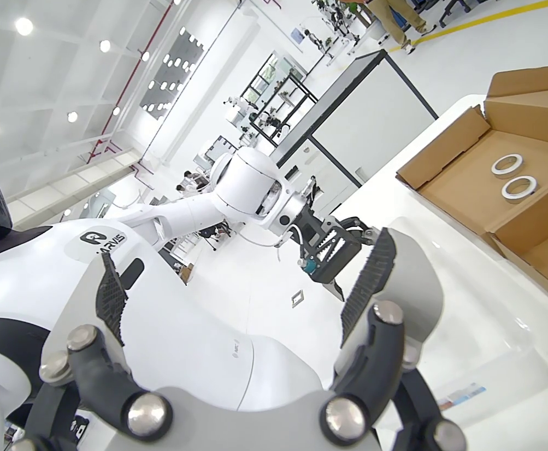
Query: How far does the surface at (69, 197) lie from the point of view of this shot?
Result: 4546 millimetres
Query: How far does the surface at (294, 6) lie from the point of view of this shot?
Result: 5020 millimetres
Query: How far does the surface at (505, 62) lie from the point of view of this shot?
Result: 1926 millimetres
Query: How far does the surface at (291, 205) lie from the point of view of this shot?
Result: 384 millimetres
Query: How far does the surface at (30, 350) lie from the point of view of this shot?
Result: 266 millimetres
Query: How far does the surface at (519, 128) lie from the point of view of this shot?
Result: 525 millimetres
